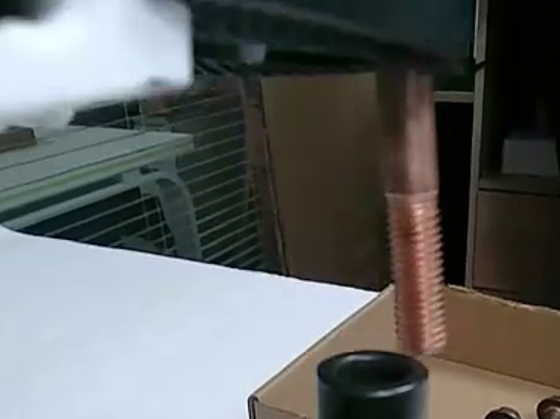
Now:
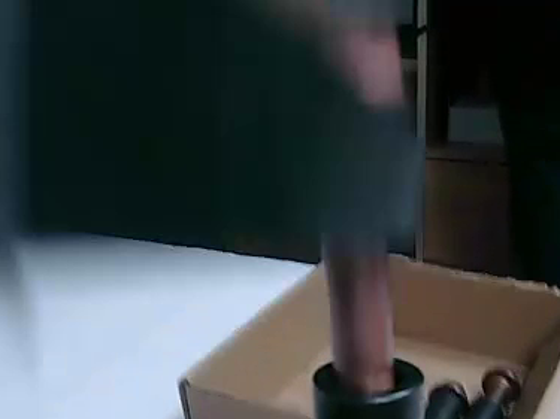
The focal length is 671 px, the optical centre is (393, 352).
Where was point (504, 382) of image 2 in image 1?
[559, 410]
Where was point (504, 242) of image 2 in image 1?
[556, 272]
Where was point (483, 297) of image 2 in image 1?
[540, 327]
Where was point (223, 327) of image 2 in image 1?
[285, 347]
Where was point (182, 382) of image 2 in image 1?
[252, 399]
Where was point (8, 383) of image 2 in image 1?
[85, 393]
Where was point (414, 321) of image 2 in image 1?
[470, 347]
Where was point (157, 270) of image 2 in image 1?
[224, 291]
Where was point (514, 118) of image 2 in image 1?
out of view
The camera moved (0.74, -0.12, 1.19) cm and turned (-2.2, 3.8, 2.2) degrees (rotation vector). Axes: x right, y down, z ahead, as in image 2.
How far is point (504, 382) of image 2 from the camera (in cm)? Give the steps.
In image 1: (559, 410)
Lens distortion: small
Without the rotation = (559, 410) rotated by (2.2, -3.8, -2.2) degrees = (514, 378)
Parallax in x = 514 - 504 = 10 px
Pixels from centre = 514 - 393 = 121 px
Depth = (focal length × move right - pixels from centre × move ahead) / parallax = (671 × 0.74 - 121 × 1.19) / 10 = (496.54 - 143.99) / 10 = 352.55 / 10 = 35.3 cm
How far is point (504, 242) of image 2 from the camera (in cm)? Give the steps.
In image 1: (556, 272)
Lens distortion: small
Without the rotation = (556, 272) rotated by (2.2, -3.8, -2.2) degrees = (507, 242)
Parallax in x = 507 - 504 = 3 px, too small to triangulate
Estimated depth ≈ 111.3 cm
